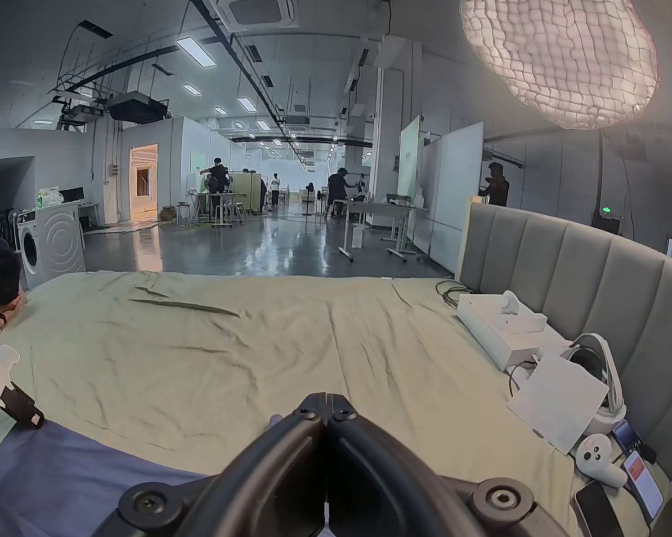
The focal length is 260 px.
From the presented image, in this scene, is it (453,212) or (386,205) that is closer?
(453,212)

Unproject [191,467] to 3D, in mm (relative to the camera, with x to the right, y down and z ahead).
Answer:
(-182, 250, 223)

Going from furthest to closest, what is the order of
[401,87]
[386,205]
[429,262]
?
[401,87], [429,262], [386,205]

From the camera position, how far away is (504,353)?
0.47 metres

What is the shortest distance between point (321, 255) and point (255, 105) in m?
5.85

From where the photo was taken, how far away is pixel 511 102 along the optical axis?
5.16 m

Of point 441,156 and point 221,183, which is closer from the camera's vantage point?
point 441,156

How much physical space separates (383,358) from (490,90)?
8.23m

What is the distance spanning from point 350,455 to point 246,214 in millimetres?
6761

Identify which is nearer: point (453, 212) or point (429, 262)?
point (453, 212)

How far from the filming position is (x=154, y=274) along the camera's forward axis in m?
0.88

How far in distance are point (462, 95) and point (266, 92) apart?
18.055 feet

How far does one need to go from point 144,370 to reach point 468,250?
1.16m

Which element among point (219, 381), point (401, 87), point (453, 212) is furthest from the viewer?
point (401, 87)

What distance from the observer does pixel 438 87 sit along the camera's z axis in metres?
5.50

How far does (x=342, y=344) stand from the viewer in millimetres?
549

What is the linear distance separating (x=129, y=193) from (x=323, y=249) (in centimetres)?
636.3

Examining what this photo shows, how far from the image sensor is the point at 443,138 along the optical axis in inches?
122.96

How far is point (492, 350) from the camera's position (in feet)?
1.71

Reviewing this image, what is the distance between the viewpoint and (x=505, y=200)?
3.53 m

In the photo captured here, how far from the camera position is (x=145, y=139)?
17.724 ft

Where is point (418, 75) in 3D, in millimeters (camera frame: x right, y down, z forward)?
(2107, -4882, 5090)

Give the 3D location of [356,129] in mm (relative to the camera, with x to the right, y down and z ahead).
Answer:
(593, -3931, 6574)
